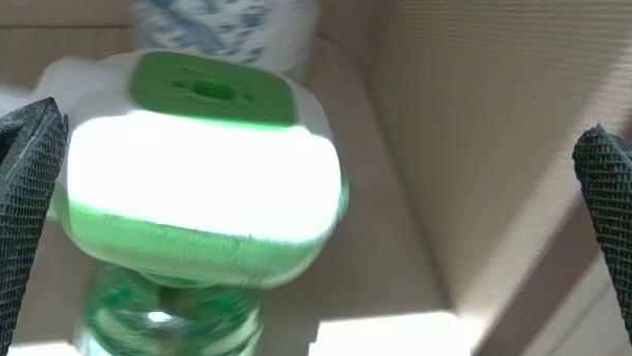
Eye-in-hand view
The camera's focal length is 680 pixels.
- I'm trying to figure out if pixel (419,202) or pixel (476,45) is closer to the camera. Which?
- pixel (476,45)
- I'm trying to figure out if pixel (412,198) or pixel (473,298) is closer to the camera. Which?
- pixel (473,298)
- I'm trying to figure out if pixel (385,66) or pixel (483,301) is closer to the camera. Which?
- pixel (483,301)
